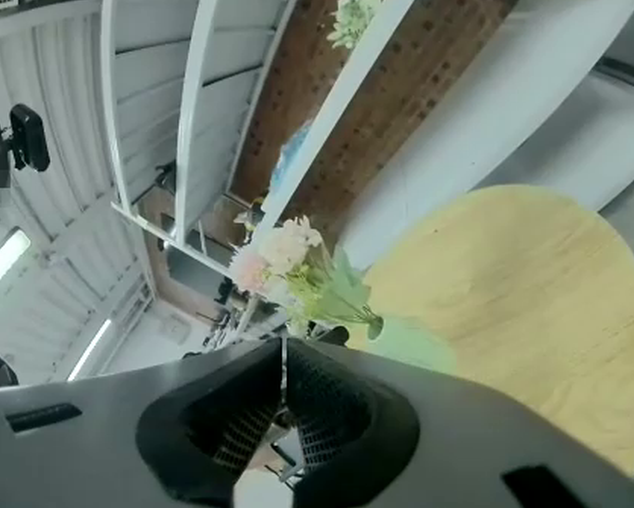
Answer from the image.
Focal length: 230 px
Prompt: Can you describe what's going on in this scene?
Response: A gripper with dark, ridged fingers is pointed toward pale pink and white flowers beside a round, light-coloured table. The view is tilted, showing a white metal frame, a brown floor and a bright room with a ribbed white ceiling. Some greenery and a light blue item can be seen further off.

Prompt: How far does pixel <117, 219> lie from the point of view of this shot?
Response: That's 2.48 m.

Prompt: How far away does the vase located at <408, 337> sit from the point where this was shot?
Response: I'd estimate 0.25 m.

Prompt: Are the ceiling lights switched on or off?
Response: Switched on

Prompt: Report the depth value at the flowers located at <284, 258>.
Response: Estimated at 0.22 m.

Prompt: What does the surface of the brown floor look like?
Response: It has a pattern of small darker squares scattered over a brown background.

